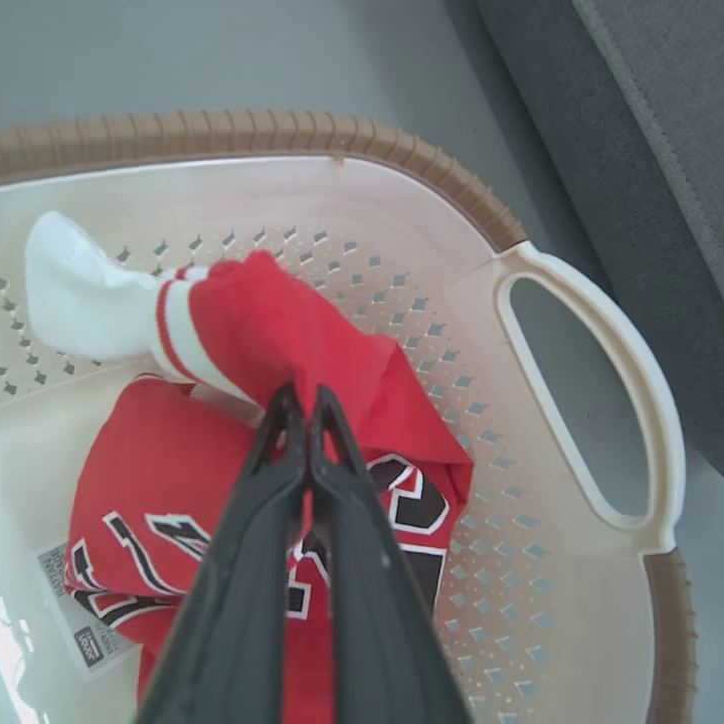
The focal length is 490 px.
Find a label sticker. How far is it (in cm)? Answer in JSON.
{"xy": [101, 647], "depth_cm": 23.2}
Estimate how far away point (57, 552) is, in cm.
23.3
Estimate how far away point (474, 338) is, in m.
0.211
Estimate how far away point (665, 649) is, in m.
0.162
